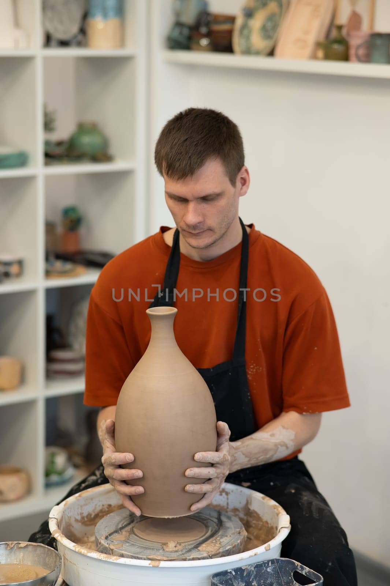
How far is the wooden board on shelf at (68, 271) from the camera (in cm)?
278.7
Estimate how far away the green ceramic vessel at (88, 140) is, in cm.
285.4
